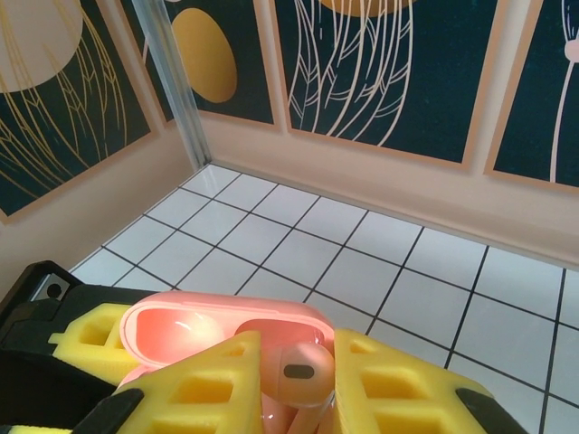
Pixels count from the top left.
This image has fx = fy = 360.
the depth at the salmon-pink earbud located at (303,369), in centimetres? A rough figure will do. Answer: Approx. 8 centimetres.
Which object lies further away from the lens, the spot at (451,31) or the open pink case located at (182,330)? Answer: The spot at (451,31).
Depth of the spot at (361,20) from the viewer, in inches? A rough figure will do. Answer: Approx. 19 inches.
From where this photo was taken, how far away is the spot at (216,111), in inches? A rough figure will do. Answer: Approx. 31 inches.
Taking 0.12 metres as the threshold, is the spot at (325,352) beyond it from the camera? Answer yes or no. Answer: No.
